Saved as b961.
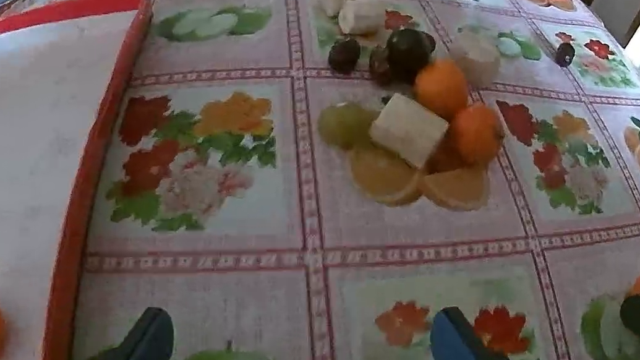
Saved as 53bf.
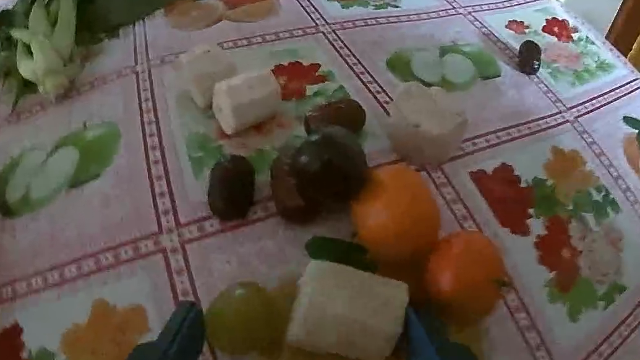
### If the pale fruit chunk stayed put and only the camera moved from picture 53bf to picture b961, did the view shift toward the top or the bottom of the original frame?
the bottom

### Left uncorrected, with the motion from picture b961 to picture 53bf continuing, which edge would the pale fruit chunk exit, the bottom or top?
bottom

